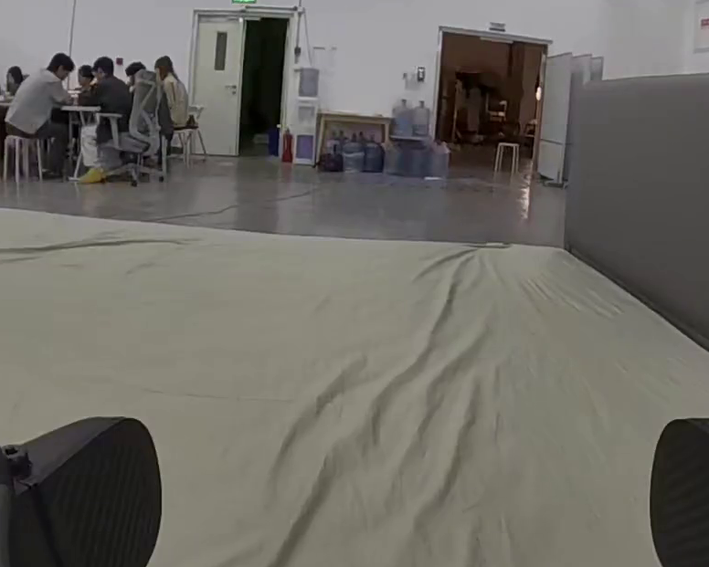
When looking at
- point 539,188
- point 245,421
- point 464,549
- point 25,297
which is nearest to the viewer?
point 464,549

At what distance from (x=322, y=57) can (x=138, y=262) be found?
6332 millimetres

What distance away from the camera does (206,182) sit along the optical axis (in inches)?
206.20

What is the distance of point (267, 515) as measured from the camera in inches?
18.92

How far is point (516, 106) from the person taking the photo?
7712mm

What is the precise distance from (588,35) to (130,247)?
7717 mm

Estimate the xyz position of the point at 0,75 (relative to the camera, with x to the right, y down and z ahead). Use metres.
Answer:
(-5.582, -2.884, 6.409)

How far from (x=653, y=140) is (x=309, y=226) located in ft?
9.957

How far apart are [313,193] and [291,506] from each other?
4.815 m

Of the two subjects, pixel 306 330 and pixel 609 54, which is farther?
pixel 609 54

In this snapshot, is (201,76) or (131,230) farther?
(201,76)

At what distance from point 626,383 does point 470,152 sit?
788.3 cm

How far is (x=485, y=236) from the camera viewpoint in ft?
12.892

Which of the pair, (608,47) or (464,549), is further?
(608,47)

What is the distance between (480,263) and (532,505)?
0.880 m

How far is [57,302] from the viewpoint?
34.69 inches

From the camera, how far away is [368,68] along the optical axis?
676.3 centimetres

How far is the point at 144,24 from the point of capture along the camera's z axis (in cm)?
637.3

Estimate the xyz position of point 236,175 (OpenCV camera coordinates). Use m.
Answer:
(-1.369, -1.197, 5.763)

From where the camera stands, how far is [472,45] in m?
7.126

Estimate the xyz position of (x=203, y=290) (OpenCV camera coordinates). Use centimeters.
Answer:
(-30.4, 2.1, 102.6)

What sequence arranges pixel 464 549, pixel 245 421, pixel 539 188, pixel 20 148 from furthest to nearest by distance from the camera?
pixel 539 188, pixel 20 148, pixel 245 421, pixel 464 549

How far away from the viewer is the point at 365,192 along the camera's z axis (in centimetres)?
537.0
